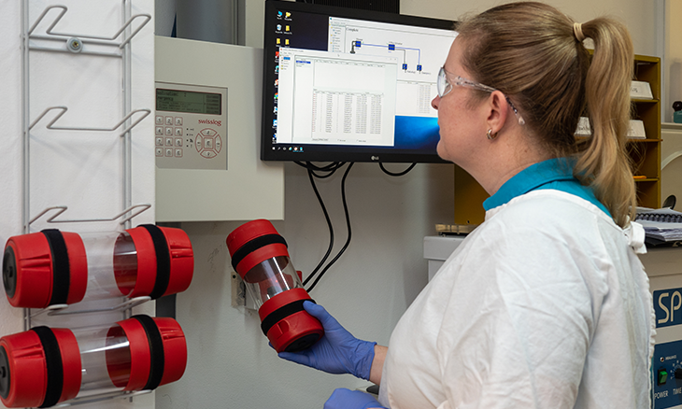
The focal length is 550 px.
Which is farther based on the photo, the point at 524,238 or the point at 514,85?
the point at 514,85

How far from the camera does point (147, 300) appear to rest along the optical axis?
0.88 meters

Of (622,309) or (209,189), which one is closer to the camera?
(622,309)

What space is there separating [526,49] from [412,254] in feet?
3.84

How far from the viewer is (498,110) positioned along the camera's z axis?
34.8 inches

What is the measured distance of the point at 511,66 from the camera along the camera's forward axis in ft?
2.83

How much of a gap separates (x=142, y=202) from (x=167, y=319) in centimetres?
22

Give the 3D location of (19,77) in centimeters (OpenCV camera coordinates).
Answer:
(-52, -20, 89)

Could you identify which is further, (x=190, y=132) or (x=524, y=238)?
(x=190, y=132)

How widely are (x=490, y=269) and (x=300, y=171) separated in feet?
3.57

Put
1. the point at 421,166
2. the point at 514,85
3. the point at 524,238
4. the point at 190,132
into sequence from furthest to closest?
1. the point at 421,166
2. the point at 190,132
3. the point at 514,85
4. the point at 524,238

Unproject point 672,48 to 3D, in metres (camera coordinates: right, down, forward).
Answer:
(1.54, -0.73, 2.55)

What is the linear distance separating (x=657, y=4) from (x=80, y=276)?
2729 mm

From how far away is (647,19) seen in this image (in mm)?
2529

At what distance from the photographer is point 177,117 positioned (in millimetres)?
1392

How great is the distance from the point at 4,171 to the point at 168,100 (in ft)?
1.84

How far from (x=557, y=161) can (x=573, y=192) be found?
63mm

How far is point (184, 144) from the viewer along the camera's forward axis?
1396mm

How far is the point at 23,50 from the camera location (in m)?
0.88

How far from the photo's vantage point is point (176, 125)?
1.39 metres

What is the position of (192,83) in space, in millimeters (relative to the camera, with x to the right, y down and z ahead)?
(-375, -307, 1394)

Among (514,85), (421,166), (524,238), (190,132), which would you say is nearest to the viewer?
(524,238)

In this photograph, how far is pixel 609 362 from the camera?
744 millimetres
